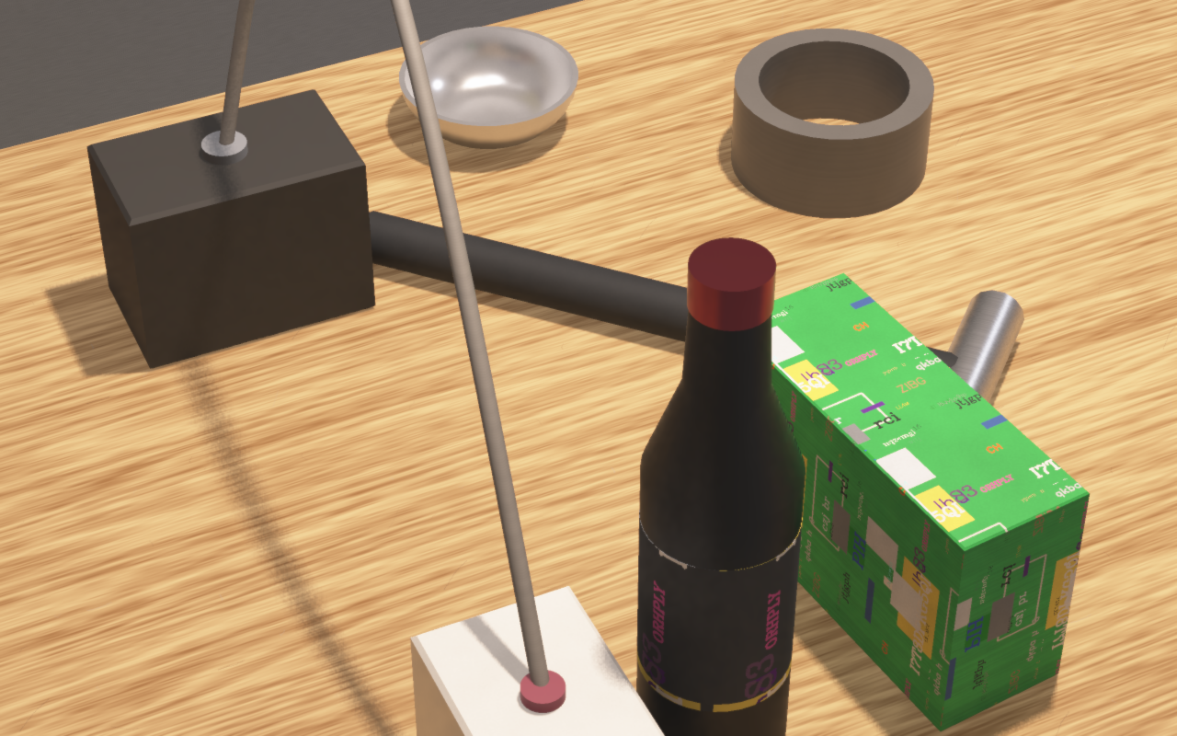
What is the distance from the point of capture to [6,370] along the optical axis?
116.9 cm

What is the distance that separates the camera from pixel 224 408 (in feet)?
3.768

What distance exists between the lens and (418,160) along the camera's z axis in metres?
1.297

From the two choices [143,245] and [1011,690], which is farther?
[143,245]

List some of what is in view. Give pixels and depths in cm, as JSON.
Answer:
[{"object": "bottle", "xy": [721, 515], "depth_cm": 88.9}, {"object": "bowl", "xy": [495, 85], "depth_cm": 133.9}]

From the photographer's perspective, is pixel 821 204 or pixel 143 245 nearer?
pixel 143 245

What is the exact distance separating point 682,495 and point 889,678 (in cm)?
17.5

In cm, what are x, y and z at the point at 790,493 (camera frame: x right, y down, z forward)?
(7.2, 4.5, 89.8)

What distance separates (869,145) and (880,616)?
12.07 inches

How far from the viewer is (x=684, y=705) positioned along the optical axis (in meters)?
0.955

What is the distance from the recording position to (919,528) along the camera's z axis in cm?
95.7

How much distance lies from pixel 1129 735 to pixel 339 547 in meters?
0.338

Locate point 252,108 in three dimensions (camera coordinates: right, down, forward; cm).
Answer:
(-15.8, -12.2, 118.1)

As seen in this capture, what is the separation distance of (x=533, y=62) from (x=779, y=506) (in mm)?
497

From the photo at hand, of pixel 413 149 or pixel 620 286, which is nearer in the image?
pixel 620 286

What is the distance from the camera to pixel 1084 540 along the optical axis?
1.082 m

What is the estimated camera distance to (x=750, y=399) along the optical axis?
0.874 metres

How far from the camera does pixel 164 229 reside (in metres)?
1.123
